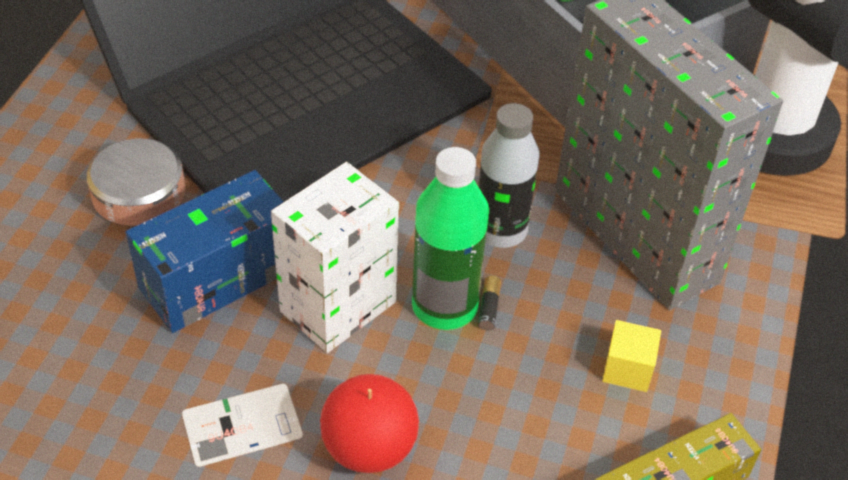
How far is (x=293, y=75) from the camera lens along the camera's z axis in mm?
1225

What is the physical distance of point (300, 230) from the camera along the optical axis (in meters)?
0.933

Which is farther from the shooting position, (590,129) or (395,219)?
(590,129)

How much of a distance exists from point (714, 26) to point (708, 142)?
0.859 feet

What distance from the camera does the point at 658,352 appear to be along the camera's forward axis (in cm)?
102.9

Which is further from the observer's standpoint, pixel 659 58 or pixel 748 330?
pixel 748 330

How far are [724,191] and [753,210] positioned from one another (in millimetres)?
193

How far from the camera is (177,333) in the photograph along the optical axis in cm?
102.4

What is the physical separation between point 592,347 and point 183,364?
34.3 cm

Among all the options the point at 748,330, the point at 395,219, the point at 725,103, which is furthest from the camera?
the point at 748,330

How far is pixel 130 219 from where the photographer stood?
1089 millimetres

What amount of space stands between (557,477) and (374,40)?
528mm

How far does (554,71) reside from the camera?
1.179 meters

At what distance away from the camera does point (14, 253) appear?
1076mm

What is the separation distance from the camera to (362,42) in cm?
126.1

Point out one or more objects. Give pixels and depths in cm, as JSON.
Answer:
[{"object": "bottle", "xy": [449, 243], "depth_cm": 95.2}]

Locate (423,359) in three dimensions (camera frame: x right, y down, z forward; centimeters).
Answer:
(0.0, 10.0, 101.6)

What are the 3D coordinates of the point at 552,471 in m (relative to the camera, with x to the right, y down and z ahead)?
(0.100, 0.181, 0.949)
